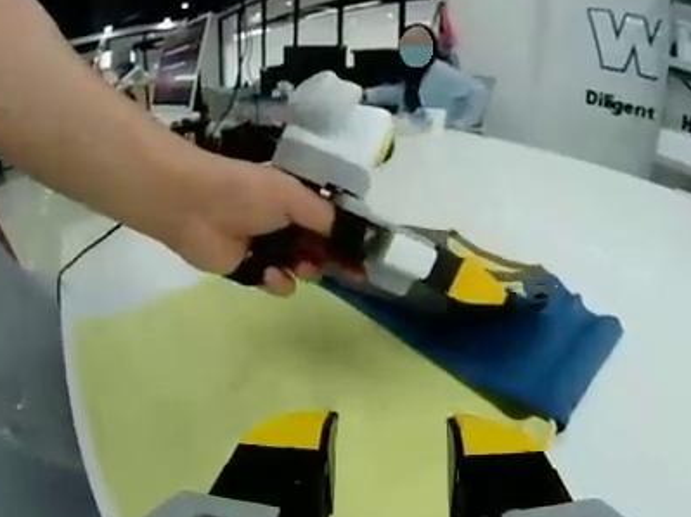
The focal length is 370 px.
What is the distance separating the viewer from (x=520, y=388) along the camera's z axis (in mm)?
224

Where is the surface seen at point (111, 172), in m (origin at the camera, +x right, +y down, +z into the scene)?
(-0.130, -0.046, 0.169)

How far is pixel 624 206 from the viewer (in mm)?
558

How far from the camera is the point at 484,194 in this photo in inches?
23.31

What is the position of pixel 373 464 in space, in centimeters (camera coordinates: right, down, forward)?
(1.4, 12.5, 19.7)

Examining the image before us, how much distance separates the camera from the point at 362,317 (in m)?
0.32

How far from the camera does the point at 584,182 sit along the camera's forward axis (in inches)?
26.90

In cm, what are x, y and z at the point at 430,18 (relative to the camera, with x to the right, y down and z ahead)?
(82.1, -250.1, 313.9)

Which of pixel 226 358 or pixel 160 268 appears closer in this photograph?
pixel 226 358

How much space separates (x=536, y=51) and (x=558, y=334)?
2.59 metres

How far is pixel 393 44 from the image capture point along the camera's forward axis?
3612 millimetres

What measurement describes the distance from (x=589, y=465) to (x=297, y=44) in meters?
5.84

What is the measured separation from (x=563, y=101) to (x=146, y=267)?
106.70 inches

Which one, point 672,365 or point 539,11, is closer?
point 672,365

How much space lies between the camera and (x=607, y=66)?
1768 millimetres

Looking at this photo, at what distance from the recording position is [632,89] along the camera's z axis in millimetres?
1690

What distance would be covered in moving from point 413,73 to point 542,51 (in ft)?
3.64

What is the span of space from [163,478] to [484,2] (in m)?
2.98

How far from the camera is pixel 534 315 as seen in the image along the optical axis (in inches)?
11.69

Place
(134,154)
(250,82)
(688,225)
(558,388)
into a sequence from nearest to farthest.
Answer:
(134,154) → (558,388) → (688,225) → (250,82)

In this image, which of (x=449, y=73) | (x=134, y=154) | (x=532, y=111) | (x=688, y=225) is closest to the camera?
(x=134, y=154)

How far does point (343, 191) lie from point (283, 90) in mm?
2751
